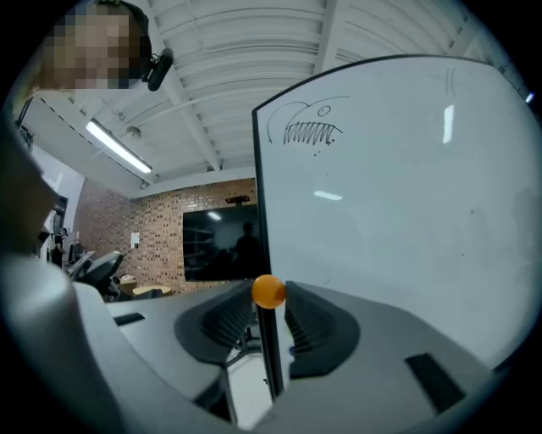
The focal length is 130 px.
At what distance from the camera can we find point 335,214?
0.195 metres

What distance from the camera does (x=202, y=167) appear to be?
7.459ft

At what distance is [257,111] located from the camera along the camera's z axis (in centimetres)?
35.9

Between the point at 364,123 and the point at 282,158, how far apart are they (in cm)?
18.6

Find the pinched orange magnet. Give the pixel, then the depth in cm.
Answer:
[270,292], 9.9 cm

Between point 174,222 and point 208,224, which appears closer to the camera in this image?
point 208,224

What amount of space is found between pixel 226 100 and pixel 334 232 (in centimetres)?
179.6

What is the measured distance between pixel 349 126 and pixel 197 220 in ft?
4.347

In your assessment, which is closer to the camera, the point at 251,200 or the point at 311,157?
the point at 311,157

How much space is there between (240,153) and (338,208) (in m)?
2.287

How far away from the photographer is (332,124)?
8.57 inches

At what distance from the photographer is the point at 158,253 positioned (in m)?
1.801

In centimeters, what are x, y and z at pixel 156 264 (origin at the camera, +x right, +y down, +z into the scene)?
(-202.1, 87.7, 174.7)

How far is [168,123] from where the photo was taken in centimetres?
122.7

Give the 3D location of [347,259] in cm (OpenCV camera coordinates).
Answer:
(11.9, 6.8, 17.3)

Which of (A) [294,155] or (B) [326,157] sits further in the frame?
(A) [294,155]

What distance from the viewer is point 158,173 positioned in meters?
2.150

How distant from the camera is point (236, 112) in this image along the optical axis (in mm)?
1341
